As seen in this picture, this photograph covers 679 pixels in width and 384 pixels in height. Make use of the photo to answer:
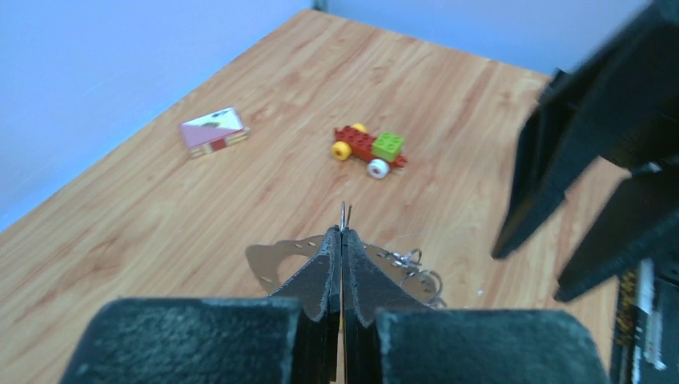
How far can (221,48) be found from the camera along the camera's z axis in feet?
2.14

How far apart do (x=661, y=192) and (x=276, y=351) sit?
0.617ft

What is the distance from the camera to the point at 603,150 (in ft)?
0.43

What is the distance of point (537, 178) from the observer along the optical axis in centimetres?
16.5

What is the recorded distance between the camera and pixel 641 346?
0.36 meters

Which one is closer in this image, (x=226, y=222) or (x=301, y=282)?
(x=301, y=282)

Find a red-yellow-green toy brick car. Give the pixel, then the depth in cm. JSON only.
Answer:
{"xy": [371, 148], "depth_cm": 48.7}

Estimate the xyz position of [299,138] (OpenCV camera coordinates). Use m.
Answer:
(-0.074, -0.089, 0.549)

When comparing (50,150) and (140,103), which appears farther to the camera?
(140,103)

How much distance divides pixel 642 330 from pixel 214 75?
2.412 feet

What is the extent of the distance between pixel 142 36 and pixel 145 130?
0.14 meters

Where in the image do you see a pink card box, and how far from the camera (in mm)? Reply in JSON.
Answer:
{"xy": [213, 130], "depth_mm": 531}

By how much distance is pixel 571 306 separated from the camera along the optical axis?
38.6cm

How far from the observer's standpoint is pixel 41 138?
0.46 m

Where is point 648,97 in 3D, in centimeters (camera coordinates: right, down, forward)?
(10.1, -3.3, 11.4)

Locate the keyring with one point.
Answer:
(270,258)

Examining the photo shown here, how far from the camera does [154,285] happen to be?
1.327 ft

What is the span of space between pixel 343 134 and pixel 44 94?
1.285ft

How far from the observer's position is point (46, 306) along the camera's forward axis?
0.39m

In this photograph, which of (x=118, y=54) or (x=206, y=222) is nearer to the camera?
(x=206, y=222)
